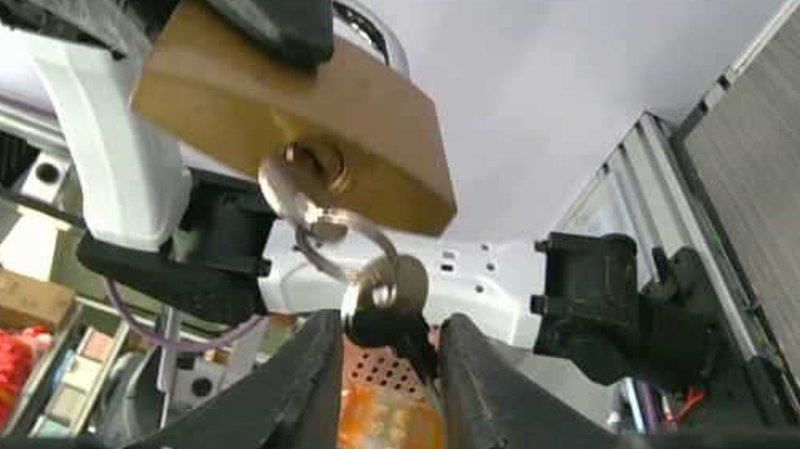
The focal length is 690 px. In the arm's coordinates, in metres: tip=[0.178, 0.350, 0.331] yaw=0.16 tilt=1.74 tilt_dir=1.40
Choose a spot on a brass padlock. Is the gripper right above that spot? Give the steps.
Brass padlock: at (247, 107)
Where the gripper would land: right of the picture
Gap right in the picture ~ 0.032 m, after correcting for the viewing angle (in raw pixels, the point is left of the landing spot)
Gap up in the picture ~ -0.002 m
Picture right, in the arm's axes = (cos(yaw), sin(yaw)) = (cos(0.16), sin(0.16)) = (0.987, 0.159)
Picture up, in the arm's axes = (-sin(yaw), cos(yaw)) = (-0.159, 0.987)
Move = gap right * picture right + gap up * picture up = 0.032 * (0.987, 0.159) + (-0.002) * (-0.159, 0.987) = (0.032, 0.003) m
New position = tip + move = (0.178, 0.350) + (0.032, 0.003) = (0.210, 0.353) m
Length of the move = sqrt(0.032**2 + 0.003**2) = 0.032 m
Lined up (within 0.02 m)? 0.032 >= 0.02, so no
